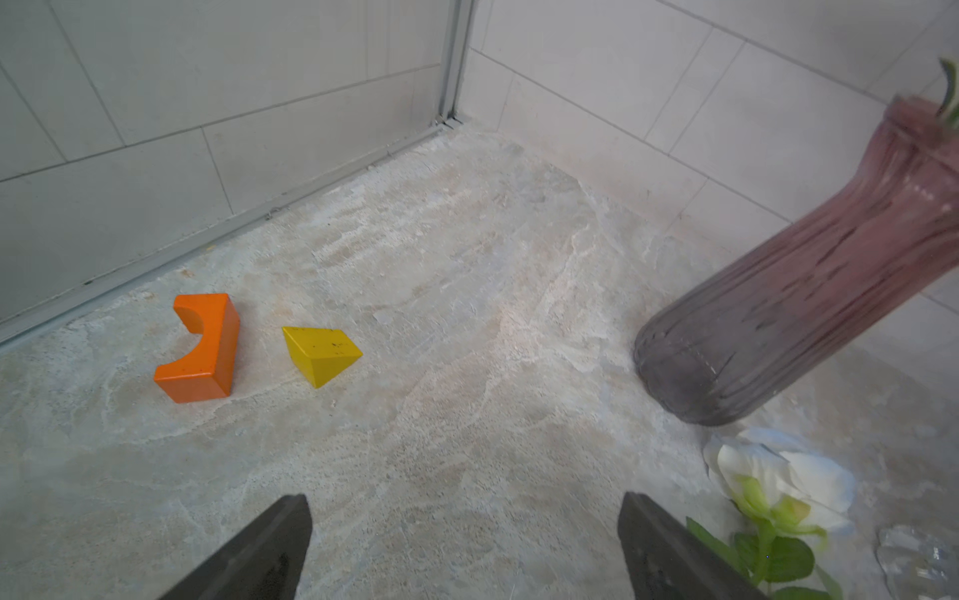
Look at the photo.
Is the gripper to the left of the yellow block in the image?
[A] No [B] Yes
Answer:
A
